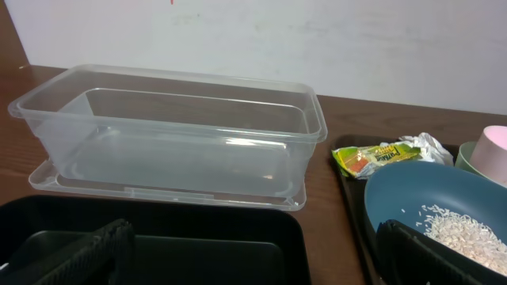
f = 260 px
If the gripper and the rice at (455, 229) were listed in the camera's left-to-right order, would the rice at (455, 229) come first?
No
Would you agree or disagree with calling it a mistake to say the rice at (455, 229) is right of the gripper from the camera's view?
Disagree
